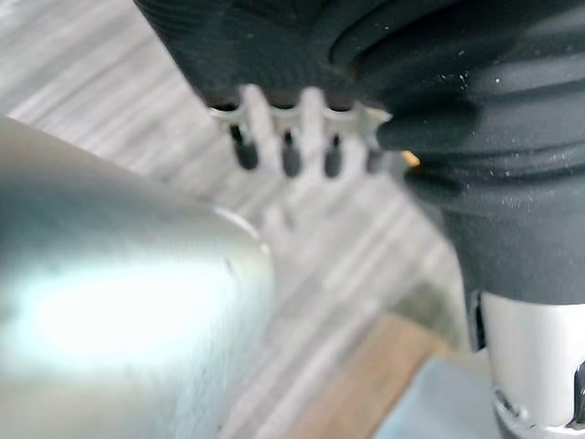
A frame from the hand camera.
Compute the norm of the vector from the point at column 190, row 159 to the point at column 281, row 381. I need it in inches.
Best guess: 19.6 in.
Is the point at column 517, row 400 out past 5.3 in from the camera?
no
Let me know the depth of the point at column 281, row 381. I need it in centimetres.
About 58.7 cm from the camera.
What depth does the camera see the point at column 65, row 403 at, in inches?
4.9 in from the camera.
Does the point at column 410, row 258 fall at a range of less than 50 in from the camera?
yes
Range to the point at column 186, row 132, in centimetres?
Somewhere near 55.6 cm.
